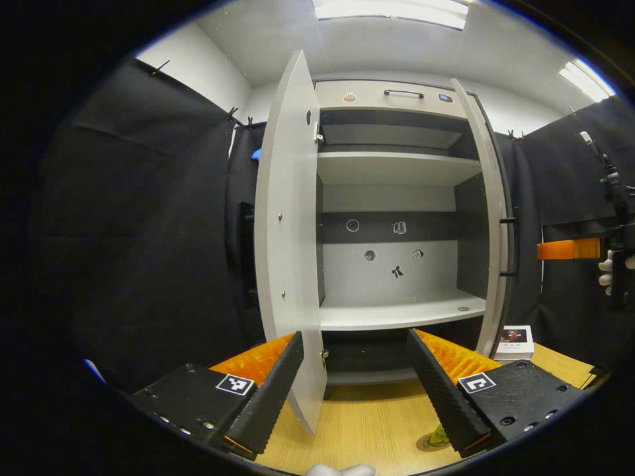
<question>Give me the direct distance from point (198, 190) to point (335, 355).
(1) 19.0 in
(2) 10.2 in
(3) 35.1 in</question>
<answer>3</answer>
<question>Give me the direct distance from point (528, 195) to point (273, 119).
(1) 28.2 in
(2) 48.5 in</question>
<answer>2</answer>
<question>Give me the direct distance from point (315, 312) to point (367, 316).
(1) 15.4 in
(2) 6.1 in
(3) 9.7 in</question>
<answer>2</answer>
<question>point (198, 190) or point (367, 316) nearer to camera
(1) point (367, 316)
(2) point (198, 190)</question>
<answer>1</answer>
